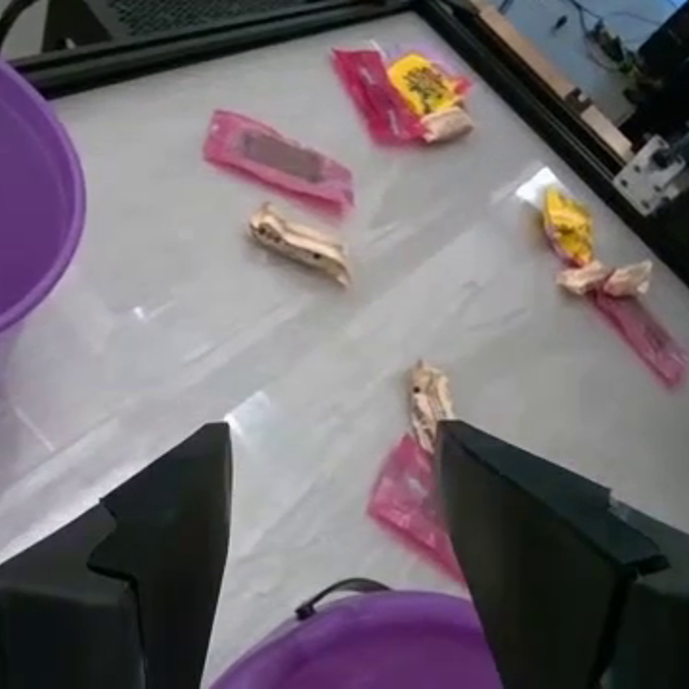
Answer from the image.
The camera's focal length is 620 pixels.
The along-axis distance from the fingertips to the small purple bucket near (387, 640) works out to 1.3 inches.
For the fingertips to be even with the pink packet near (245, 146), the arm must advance 14.1 inches.
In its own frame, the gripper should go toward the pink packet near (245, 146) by 1.2 inches to the left and 1.6 inches up.
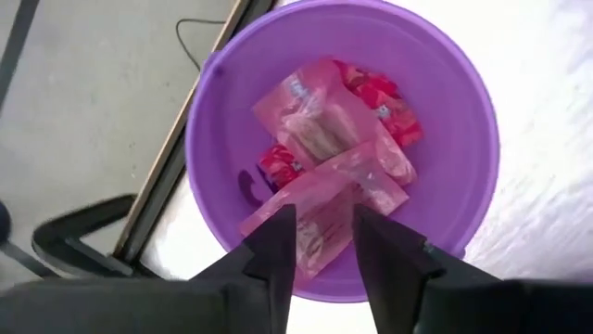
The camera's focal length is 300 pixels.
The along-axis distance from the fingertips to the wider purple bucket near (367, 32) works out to 2.6 inches.
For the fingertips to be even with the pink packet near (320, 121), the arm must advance 3.8 inches.
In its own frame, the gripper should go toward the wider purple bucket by 0.9 inches to the right and 2.7 inches up.
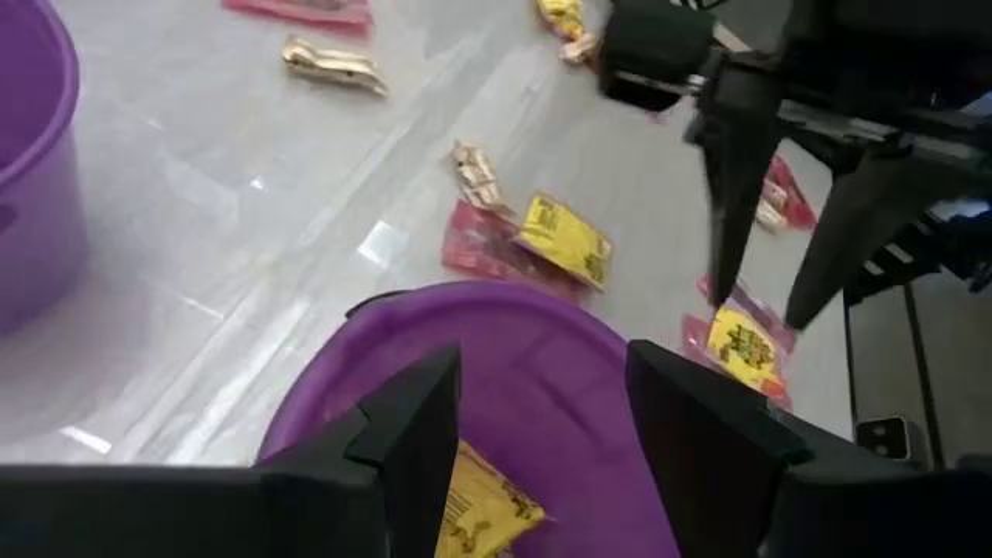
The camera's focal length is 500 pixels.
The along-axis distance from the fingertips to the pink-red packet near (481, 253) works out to 10.0 inches.
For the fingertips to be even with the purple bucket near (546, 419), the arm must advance 4.3 inches.
